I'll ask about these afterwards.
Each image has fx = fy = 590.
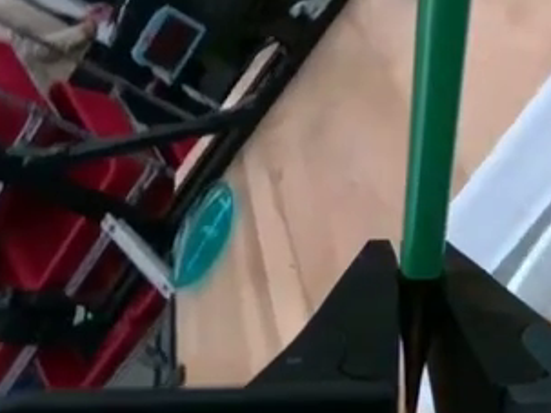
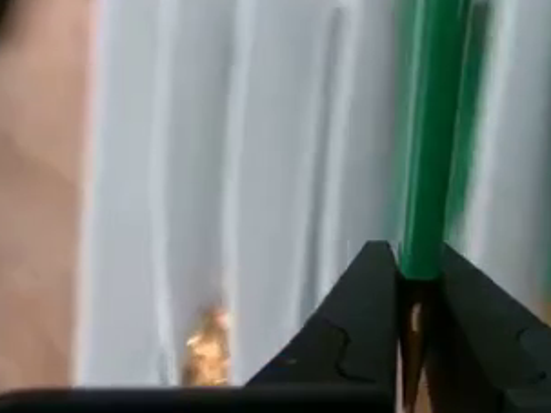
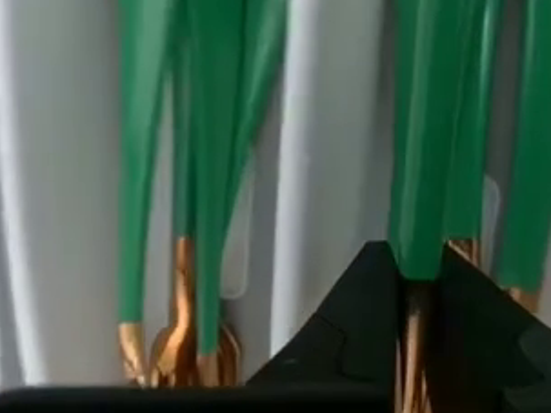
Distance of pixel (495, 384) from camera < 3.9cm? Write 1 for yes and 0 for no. 0
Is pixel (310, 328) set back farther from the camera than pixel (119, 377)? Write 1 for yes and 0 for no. 0
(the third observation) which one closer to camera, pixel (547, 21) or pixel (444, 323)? pixel (444, 323)
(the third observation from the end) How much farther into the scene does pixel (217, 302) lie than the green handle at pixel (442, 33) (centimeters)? 62.9
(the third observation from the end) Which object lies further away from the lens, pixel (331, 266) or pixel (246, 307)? pixel (246, 307)
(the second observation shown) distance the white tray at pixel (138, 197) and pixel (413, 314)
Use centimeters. 29.3
